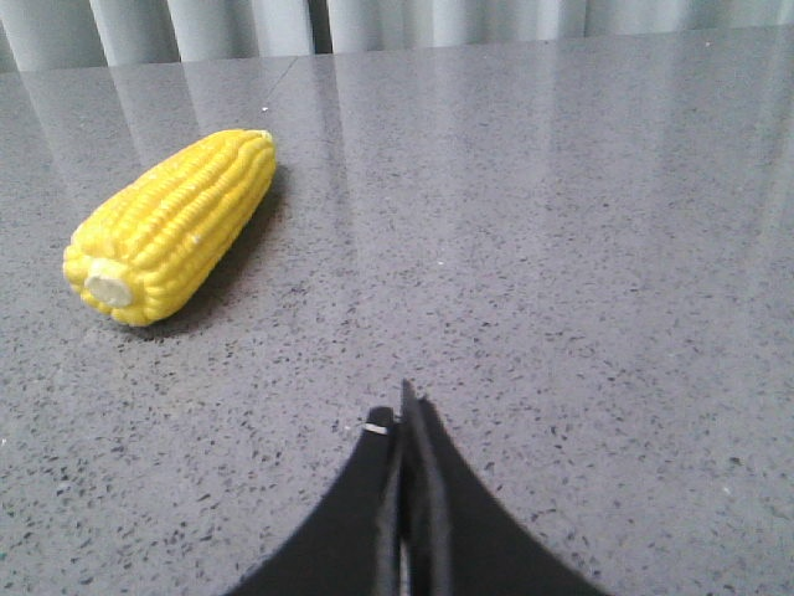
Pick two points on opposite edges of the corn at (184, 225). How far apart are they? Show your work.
Physical span ≈ 4.9 cm
Endpoints: (138, 179), (220, 261)
Span in pixels = √((220 − 138)² + (261 − 179)²) = 116 px
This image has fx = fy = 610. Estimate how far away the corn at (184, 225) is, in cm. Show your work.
Distance = focal length × physical span / span in pixels = 610 × 4.9 / 116 = 25.8 cm
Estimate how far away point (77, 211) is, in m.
0.366
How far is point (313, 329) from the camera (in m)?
0.249
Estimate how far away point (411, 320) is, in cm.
24.9
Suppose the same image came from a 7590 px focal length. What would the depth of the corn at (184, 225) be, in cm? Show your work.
Distance = focal length × physical span / span in pixels = 7590 × 4.9 / 116 = 320.6 cm
